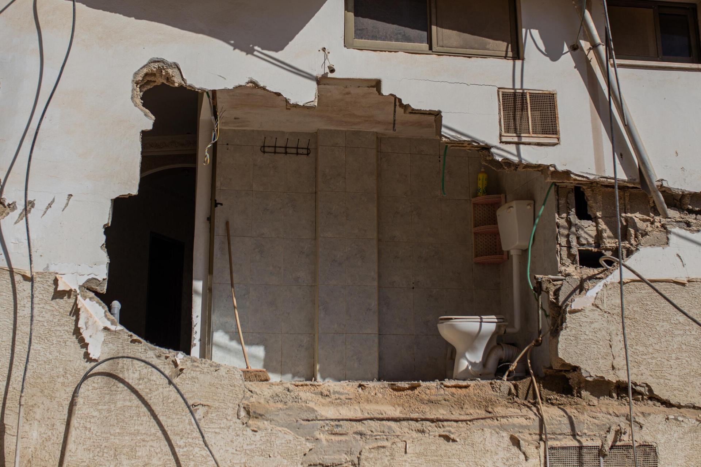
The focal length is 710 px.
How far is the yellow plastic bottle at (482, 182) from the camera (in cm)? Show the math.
Opposite edges: (483, 168), (482, 195)
True span ≈ 30.2 cm
Apparent span = √((483 − 482)² + (195 − 168)²) = 27 px
Distance = focal length × true span ÷ apparent span = 710 × 30.2 ÷ 27 = 794.1 cm
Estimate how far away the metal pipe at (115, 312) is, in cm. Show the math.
Opposite edges: (118, 301), (116, 321)
True span ≈ 15.8 cm
Apparent span = √((118 − 116)² + (321 − 301)²) = 20 px
Distance = focal length × true span ÷ apparent span = 710 × 15.8 ÷ 20 = 560.9 cm
